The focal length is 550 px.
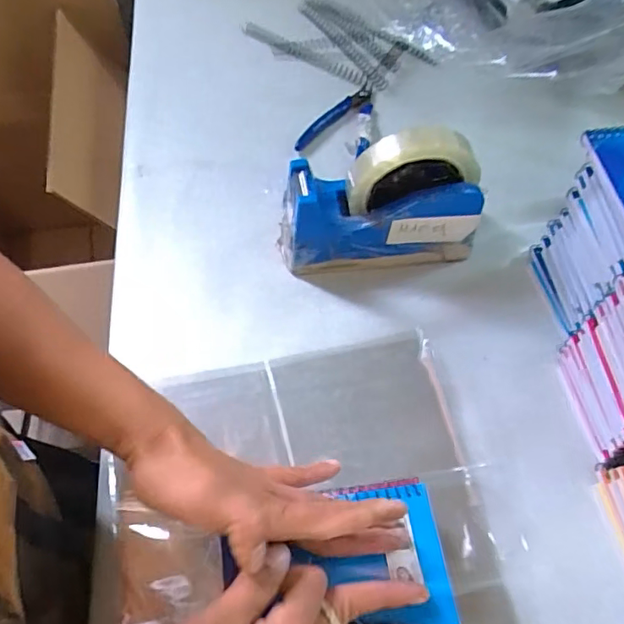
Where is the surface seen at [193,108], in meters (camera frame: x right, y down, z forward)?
(-0.126, -0.214, 0.587)

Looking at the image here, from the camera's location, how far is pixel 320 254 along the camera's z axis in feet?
1.539

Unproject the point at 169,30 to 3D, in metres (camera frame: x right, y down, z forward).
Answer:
(-0.161, -0.317, 0.630)

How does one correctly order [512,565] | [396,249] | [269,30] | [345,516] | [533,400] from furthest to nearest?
[269,30] → [396,249] → [533,400] → [512,565] → [345,516]

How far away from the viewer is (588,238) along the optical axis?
428mm

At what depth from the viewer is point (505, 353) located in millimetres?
450

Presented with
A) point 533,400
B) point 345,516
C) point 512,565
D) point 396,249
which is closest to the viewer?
point 345,516

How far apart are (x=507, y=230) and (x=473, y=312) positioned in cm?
9.5

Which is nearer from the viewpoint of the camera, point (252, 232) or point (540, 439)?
point (540, 439)

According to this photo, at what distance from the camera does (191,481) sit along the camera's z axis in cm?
27.1

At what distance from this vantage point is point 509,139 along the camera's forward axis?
56.9 centimetres

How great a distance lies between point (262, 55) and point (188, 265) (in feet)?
0.905

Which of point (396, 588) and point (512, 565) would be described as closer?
point (396, 588)

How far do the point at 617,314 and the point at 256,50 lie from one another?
1.512 ft

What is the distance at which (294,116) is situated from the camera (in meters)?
0.575

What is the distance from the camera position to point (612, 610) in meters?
0.367

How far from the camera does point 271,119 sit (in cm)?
58.1

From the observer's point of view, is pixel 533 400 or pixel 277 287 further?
pixel 277 287

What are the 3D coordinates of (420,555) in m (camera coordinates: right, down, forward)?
(0.065, 0.147, 0.333)

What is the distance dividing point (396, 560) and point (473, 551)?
0.084 metres

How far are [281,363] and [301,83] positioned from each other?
1.058 feet

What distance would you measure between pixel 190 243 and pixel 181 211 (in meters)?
0.038

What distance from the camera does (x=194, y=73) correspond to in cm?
60.7
